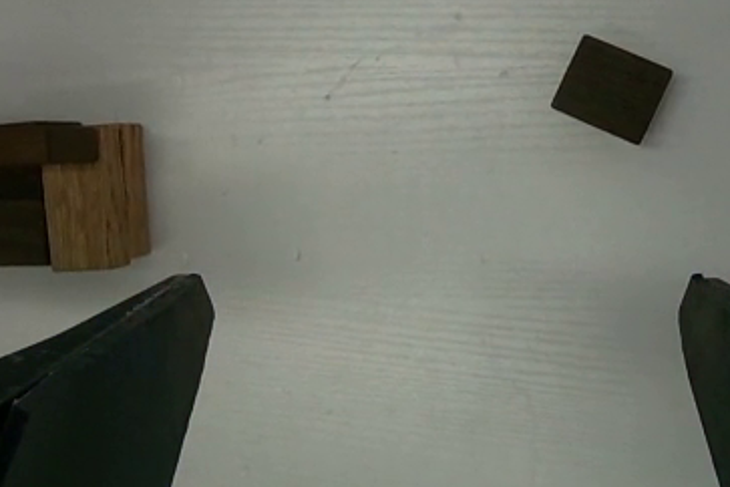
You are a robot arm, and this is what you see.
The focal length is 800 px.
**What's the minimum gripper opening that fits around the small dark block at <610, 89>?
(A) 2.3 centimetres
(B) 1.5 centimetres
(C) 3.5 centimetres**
(C)

